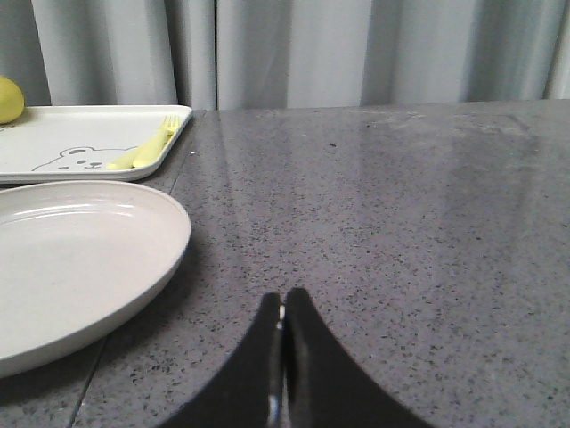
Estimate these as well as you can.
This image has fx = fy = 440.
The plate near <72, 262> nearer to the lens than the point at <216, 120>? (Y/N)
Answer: Y.
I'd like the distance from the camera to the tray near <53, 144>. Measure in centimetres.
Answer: Its depth is about 52.4 cm.
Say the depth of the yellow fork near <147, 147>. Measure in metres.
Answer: Close to 0.475 m.
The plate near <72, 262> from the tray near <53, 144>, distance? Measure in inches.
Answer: The distance is about 11.3 in.
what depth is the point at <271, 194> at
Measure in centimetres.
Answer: It's 39.3 cm away.
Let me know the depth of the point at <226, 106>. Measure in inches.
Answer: About 27.3 in from the camera.
